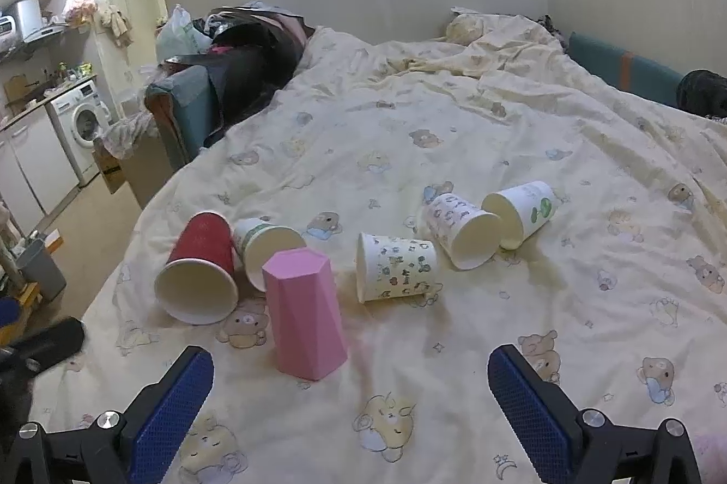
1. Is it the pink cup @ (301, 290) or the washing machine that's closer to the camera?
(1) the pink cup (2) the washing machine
(1)
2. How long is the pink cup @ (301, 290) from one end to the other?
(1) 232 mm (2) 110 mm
(2)
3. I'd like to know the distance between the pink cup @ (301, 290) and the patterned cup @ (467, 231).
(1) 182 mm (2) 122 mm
(1)
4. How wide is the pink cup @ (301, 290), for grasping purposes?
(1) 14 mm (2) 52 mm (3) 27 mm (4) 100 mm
(2)
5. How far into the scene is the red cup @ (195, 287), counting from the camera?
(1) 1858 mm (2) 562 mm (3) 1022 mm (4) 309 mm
(4)
